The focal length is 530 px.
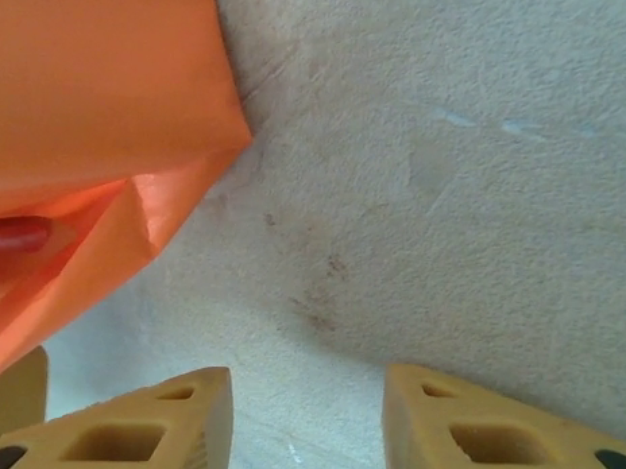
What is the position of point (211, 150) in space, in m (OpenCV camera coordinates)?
(-0.017, -0.014, 0.085)

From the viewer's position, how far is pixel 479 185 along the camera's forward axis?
7.5 cm

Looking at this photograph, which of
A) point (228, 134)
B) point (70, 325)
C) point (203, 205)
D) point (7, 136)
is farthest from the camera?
point (70, 325)

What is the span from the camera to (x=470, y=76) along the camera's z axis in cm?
7.1

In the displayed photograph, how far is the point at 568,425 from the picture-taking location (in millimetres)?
73

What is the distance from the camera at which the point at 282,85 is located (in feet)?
0.297

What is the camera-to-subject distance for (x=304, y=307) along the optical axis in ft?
0.339

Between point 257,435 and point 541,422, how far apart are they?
0.071m

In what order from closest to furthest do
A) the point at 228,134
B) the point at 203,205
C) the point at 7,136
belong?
1. the point at 7,136
2. the point at 228,134
3. the point at 203,205

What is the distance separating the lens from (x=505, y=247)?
75 mm

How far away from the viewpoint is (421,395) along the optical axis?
81 mm

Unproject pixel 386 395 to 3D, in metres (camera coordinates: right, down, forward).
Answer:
(0.013, 0.028, 0.095)

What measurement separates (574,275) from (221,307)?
0.242 feet

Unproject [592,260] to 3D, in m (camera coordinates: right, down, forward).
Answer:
(0.036, 0.003, 0.069)

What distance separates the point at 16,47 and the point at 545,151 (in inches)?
2.71

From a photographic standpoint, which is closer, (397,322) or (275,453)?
(397,322)

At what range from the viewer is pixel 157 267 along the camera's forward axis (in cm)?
13.0

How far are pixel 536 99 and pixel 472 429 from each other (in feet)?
0.147

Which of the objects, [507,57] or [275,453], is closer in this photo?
[507,57]

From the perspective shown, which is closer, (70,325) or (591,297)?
(591,297)

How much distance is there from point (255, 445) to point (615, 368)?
0.083 m

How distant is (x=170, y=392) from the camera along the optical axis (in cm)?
8.3

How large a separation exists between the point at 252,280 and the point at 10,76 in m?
0.060
